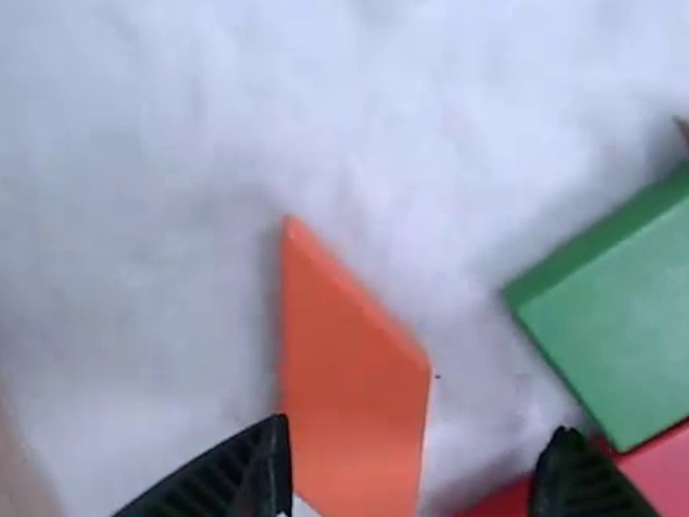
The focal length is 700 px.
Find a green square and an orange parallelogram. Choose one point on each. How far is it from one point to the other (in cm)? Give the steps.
Green square: at (655, 331), depth ≈ 10.7 cm
Orange parallelogram: at (353, 393), depth ≈ 11.4 cm
Difference in the image plane ≈ 4.7 cm
Depth difference = 11.4 − 10.7 = 0.7 cm
Total distance = √(difference in the image plane² + depth difference²) = √(4.7² + 0.7²) = 4.8 cm
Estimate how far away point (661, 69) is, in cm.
9.9
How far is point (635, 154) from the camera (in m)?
0.104
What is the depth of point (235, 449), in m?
0.111
